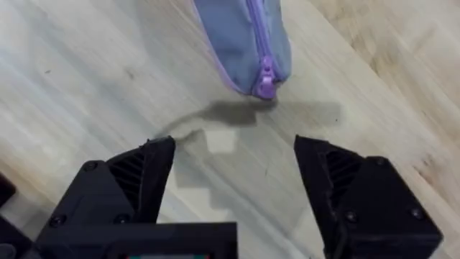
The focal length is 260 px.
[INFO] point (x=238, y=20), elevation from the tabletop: 76 mm
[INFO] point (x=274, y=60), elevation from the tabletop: 92 mm
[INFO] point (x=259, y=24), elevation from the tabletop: 96 mm
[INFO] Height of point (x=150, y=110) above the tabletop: 0 mm
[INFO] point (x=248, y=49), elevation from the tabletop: 78 mm
